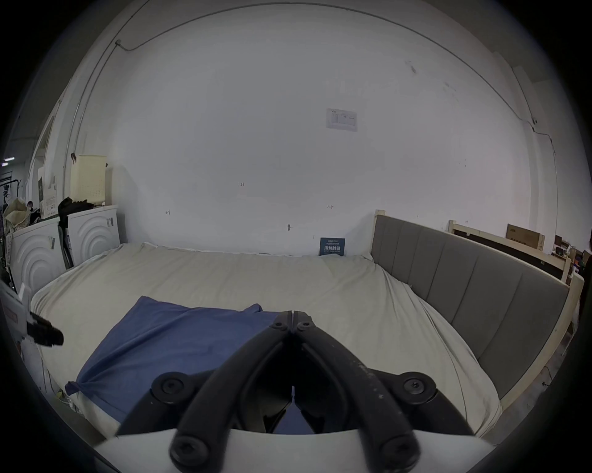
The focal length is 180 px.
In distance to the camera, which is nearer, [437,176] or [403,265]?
[403,265]

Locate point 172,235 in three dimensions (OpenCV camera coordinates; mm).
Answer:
(-998, -16, 1189)

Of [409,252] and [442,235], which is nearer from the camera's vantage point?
[442,235]

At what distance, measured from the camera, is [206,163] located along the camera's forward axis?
1082mm

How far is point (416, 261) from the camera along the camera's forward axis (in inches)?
24.57

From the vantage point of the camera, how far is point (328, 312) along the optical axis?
0.55 meters

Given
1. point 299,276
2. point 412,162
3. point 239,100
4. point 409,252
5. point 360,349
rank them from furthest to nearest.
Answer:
point 412,162
point 239,100
point 299,276
point 409,252
point 360,349

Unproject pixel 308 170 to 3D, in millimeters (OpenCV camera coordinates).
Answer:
(80, -442, 1111)

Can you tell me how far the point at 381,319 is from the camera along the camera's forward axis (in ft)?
1.61

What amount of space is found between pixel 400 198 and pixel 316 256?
77.4cm

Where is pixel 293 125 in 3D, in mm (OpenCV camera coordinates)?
(-19, -762, 1037)

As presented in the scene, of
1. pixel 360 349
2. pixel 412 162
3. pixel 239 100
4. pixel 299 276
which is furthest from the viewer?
pixel 412 162

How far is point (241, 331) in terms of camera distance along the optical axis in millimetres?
435

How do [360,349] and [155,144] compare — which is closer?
[360,349]

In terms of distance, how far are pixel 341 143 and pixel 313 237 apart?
2.265 feet

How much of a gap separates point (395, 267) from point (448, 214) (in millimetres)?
1013

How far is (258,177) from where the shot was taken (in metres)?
1.11

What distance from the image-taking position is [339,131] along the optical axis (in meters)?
1.05

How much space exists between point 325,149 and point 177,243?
4.355 ft

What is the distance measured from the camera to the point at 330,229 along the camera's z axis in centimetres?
119.9

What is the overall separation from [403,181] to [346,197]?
0.48 meters

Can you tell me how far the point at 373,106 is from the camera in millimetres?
989

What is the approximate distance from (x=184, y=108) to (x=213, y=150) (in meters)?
0.52
